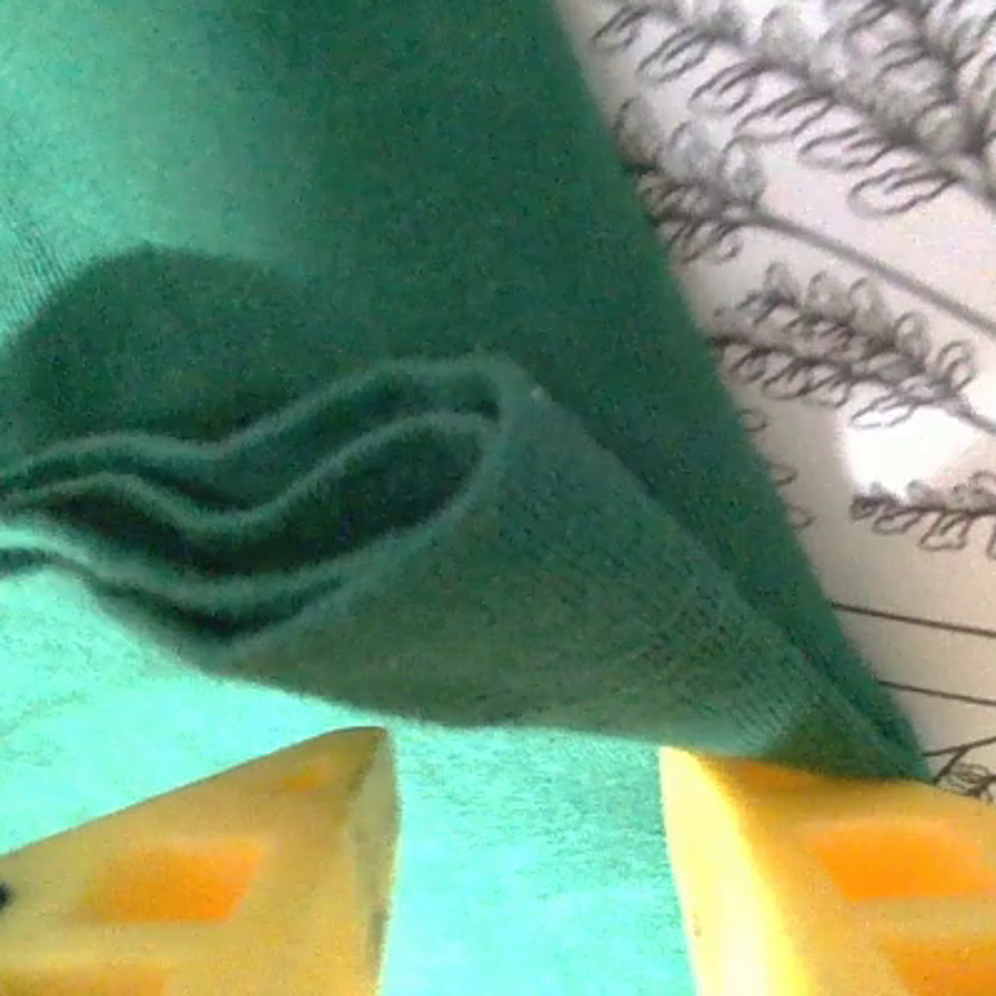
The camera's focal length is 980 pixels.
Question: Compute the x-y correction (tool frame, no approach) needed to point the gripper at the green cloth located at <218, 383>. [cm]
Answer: left: 2.8 / up: 3.7

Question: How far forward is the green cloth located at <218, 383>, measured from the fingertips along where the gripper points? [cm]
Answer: 0.7

